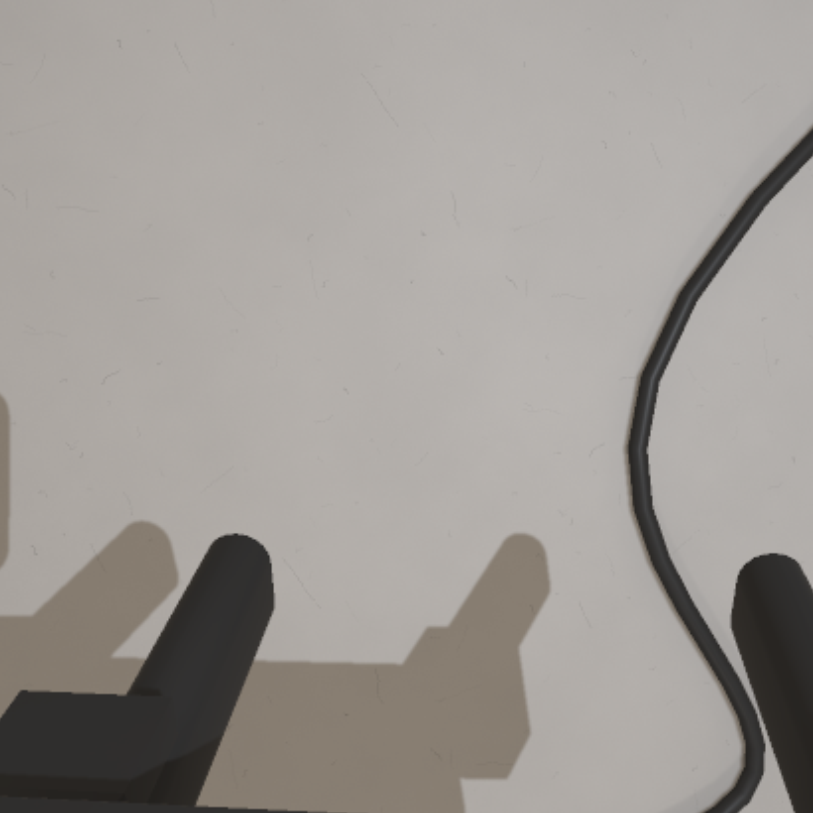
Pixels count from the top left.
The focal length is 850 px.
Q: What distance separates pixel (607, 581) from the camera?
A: 302 mm
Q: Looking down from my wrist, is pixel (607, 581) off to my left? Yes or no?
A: no
